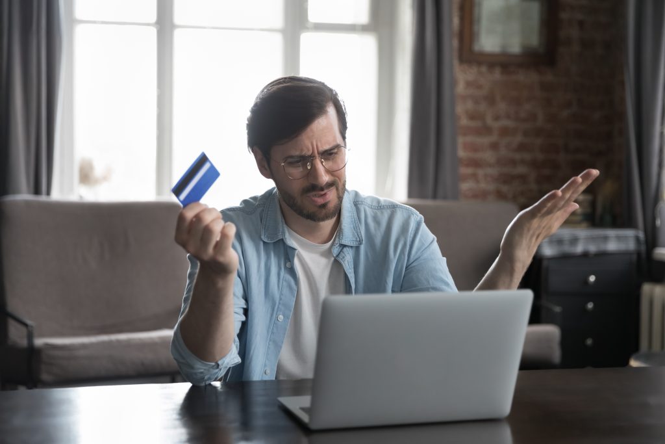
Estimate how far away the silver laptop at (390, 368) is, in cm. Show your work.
Endpoints: (280, 397), (515, 390)
True size ≈ 32.0 cm
Size in pixels = √((515 − 280)² + (397 − 390)²) = 235 px
Focal length ≈ 740 px
Distance = focal length × true size / size in pixels = 740 × 32.0 / 235 = 100.8 cm
